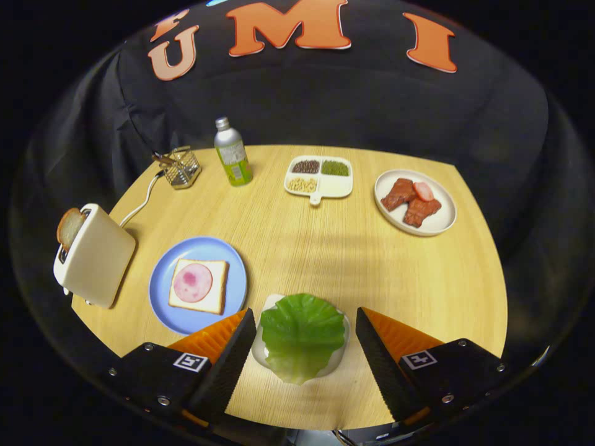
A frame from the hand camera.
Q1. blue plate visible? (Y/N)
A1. Y

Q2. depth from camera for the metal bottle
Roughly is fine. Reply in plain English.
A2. That's 16 inches.

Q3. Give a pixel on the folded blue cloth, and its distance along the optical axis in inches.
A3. I don't see any folded blue cloth in this image.

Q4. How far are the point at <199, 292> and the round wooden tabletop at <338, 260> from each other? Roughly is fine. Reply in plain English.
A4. Around 10 inches, point to point.

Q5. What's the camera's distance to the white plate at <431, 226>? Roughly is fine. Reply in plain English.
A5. Looks like 14 inches.

